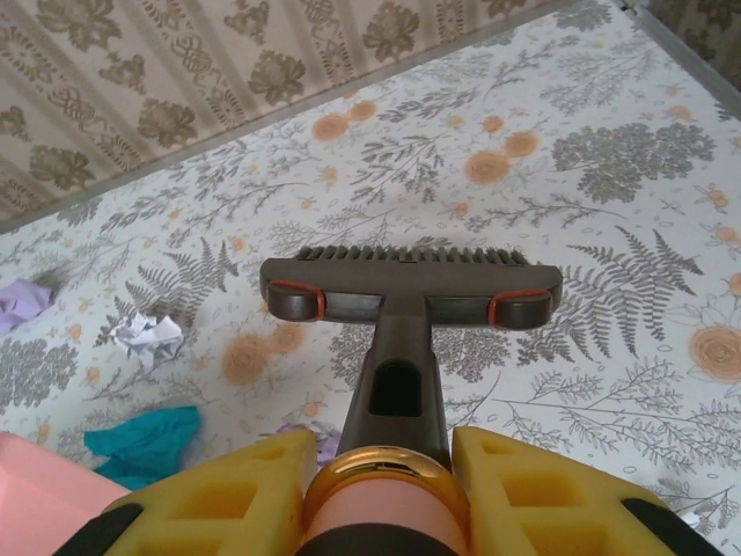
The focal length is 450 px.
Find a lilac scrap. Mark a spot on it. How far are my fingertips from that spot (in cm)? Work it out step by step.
Where the fingertips would meet: pixel (379, 450), depth ~ 9.3 cm
Lilac scrap: pixel (24, 300), depth ~ 44.8 cm
Forward = object depth - fingertip depth = 44.8 - 9.3 = 35.5 cm
Right of the fingertips ~ -35.1 cm
Down from the fingertips ~ -1.3 cm
Distance = sqrt(forward**2 + right**2 + down**2) = sqrt(35.5**2 + (-35.1)**2 + (-1.3)**2) = 49.9 cm
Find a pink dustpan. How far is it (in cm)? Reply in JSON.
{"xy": [50, 495], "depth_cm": 20.1}
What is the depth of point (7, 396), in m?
0.429
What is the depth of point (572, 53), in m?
0.469
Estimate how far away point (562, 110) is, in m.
0.438
